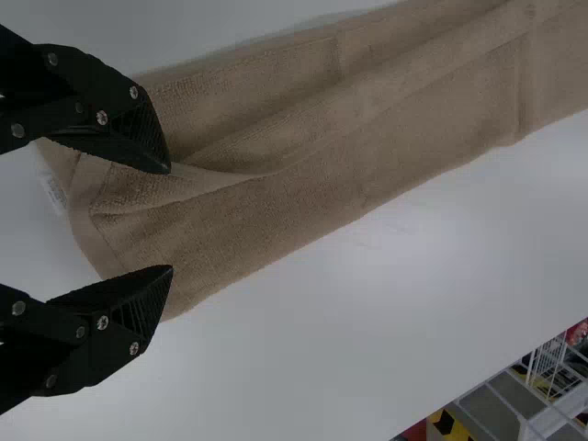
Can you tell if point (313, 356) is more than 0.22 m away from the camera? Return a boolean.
True
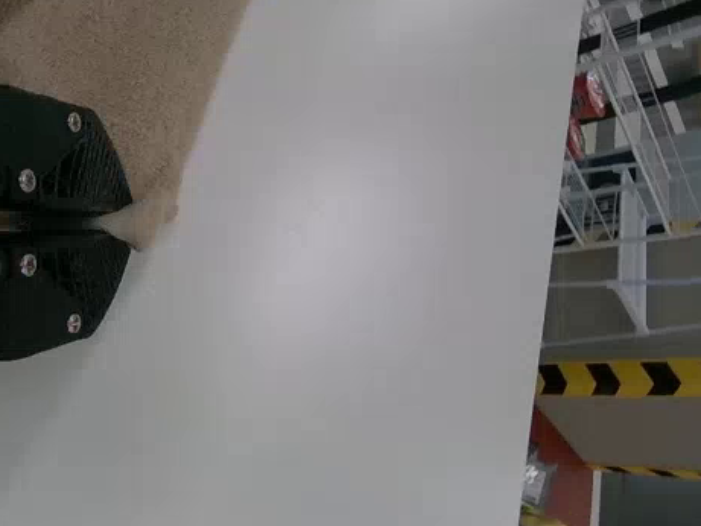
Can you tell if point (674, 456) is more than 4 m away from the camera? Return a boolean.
False
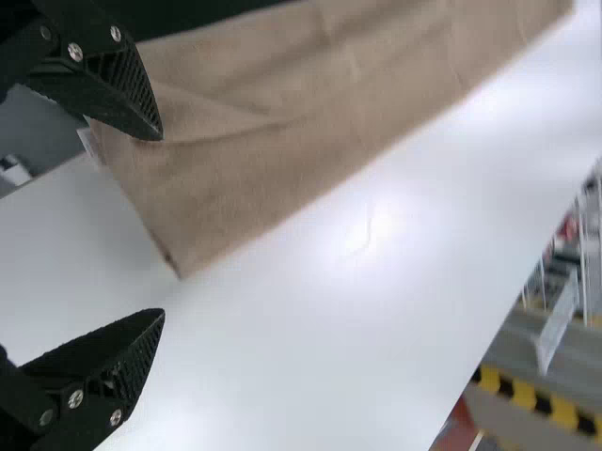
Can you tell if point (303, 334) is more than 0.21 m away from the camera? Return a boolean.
True
